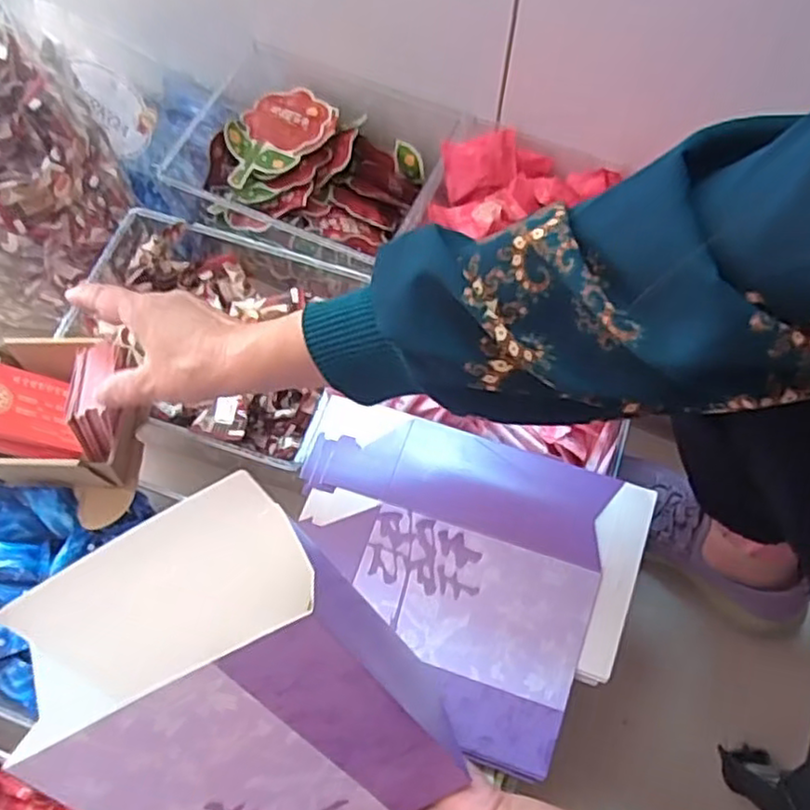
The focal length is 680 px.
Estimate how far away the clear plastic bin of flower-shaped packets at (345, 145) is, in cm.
73.2
